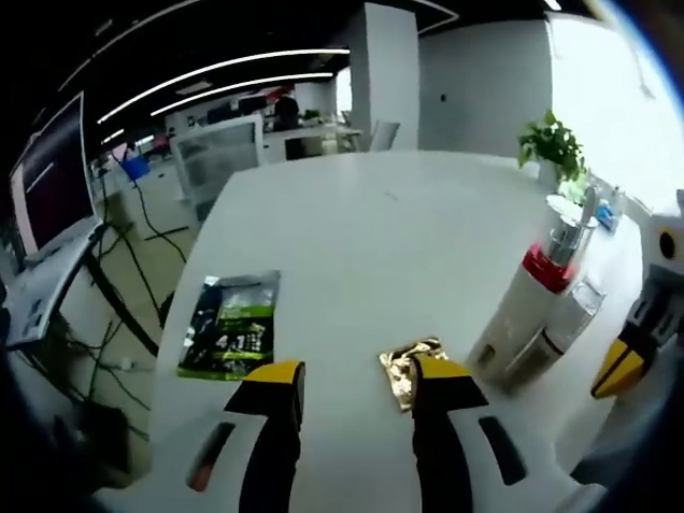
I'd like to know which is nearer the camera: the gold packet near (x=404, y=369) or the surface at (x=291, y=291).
the gold packet near (x=404, y=369)
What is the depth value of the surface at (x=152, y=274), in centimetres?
150.5 centimeters
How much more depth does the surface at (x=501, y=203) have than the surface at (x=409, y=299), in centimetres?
23.8 centimeters
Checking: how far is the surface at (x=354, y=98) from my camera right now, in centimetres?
258.1 centimeters
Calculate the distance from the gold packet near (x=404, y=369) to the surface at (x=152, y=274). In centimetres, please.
218.9 centimeters
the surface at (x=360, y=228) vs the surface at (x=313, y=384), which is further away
the surface at (x=360, y=228)
